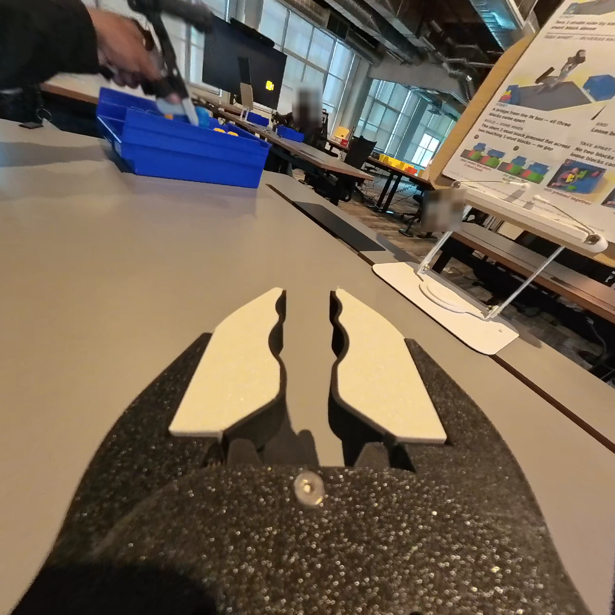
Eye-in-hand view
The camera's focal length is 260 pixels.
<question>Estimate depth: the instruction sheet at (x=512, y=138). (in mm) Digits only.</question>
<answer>384</answer>
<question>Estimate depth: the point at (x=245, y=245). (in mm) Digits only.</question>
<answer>385</answer>
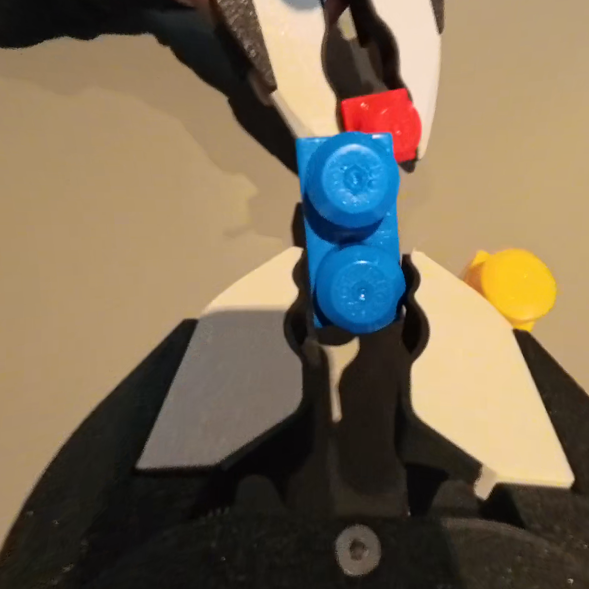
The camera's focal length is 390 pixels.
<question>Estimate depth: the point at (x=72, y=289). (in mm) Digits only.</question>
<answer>199</answer>
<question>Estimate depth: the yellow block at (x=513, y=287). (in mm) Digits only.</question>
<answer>123</answer>
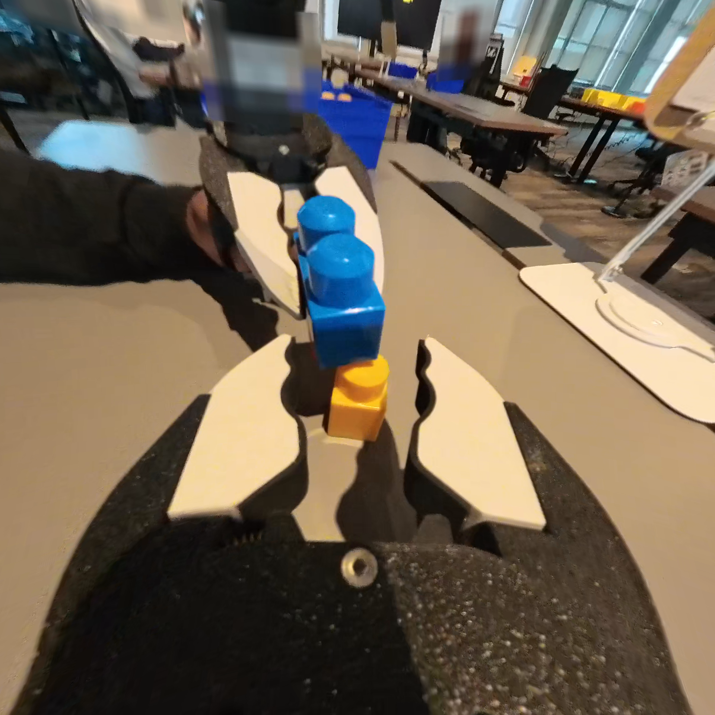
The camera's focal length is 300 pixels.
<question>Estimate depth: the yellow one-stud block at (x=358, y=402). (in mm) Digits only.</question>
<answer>167</answer>
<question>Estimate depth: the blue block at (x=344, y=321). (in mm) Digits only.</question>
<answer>125</answer>
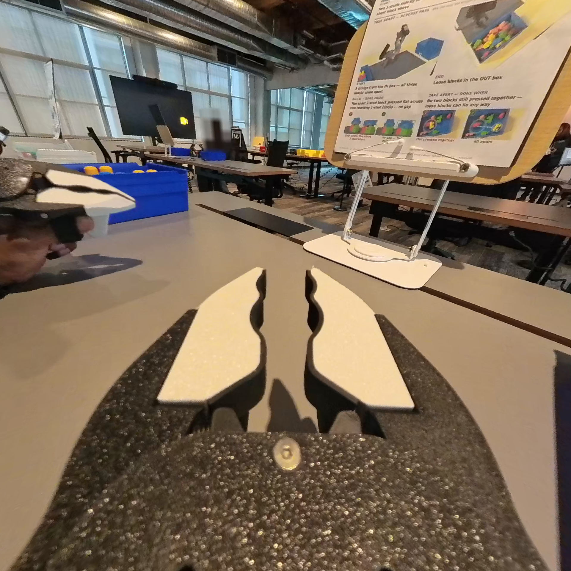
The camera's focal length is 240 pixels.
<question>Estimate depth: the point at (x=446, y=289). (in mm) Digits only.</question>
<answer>366</answer>
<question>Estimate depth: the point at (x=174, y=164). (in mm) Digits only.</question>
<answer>3520</answer>
